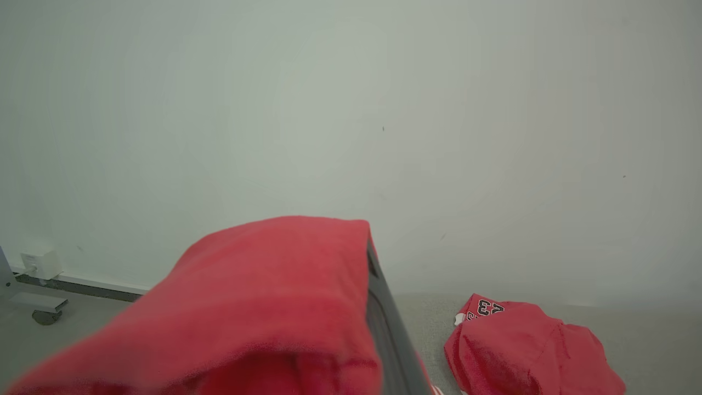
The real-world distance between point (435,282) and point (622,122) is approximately twenty inches.
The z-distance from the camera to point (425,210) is twenty-four inches.
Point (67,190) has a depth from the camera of twenty-eight inches.
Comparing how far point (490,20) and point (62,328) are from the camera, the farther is point (62,328).
